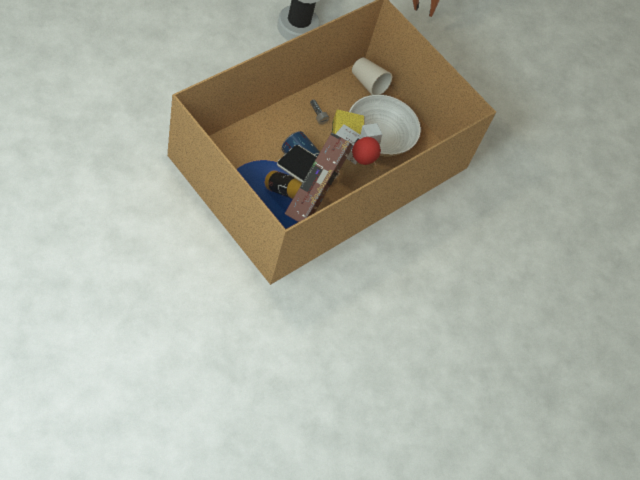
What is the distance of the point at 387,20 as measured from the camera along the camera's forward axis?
2.41 meters

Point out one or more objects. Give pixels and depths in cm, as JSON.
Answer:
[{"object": "bowl", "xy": [390, 122], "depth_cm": 245.8}, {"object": "box", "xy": [319, 178], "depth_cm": 210.8}]

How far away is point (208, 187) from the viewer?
7.200ft

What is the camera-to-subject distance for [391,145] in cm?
242.3

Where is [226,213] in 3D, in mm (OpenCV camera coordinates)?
(-203, -58, 2182)

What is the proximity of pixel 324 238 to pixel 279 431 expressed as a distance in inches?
16.84

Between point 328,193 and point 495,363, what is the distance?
541 millimetres

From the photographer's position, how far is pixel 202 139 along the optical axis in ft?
6.89

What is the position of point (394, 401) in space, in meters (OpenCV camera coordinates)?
(0.155, 0.335, 2.083)

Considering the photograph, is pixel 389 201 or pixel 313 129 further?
pixel 313 129

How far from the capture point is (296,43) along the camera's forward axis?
227.7 centimetres

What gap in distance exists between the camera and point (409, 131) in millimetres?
2435

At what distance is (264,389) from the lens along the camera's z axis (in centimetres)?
204.5

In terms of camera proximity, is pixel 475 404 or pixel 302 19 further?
pixel 302 19

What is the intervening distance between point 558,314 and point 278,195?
2.259ft

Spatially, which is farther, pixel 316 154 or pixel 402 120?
pixel 402 120

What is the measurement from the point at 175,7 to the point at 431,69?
0.68m

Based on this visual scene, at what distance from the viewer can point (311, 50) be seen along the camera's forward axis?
2.35 metres
